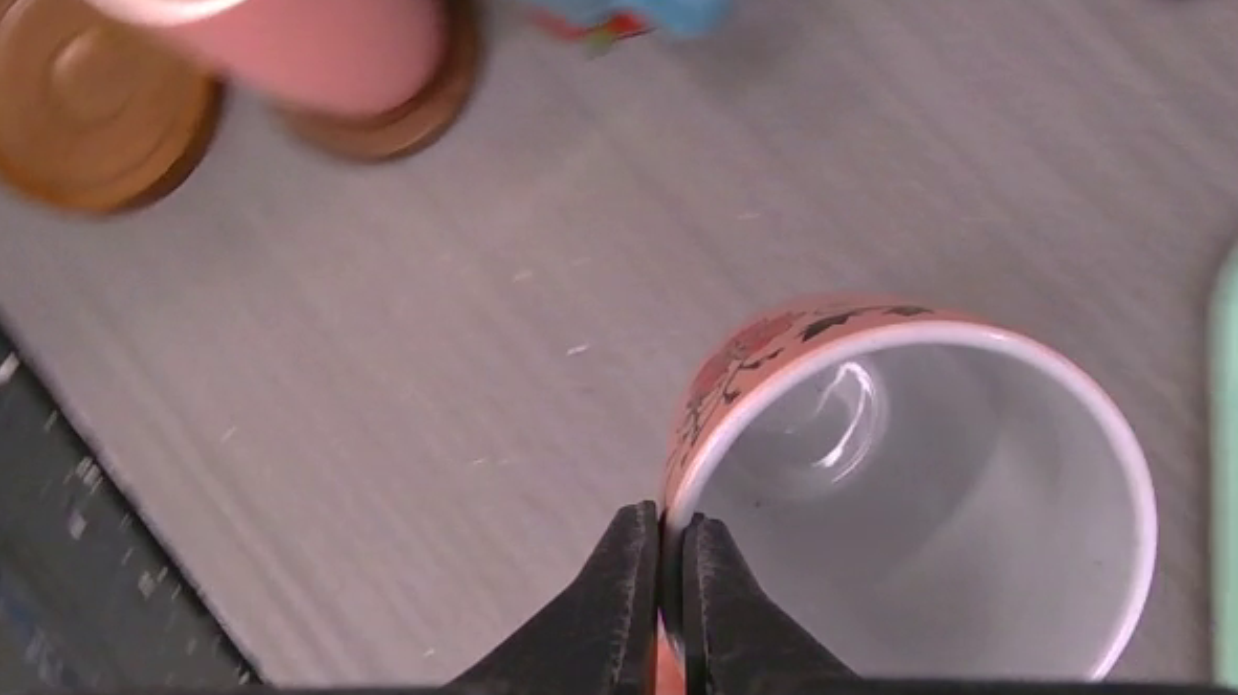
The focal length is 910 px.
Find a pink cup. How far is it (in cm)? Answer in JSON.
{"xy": [296, 1], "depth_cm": 24.6}
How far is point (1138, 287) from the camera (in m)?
0.305
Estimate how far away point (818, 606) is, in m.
0.185
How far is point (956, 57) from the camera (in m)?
0.316
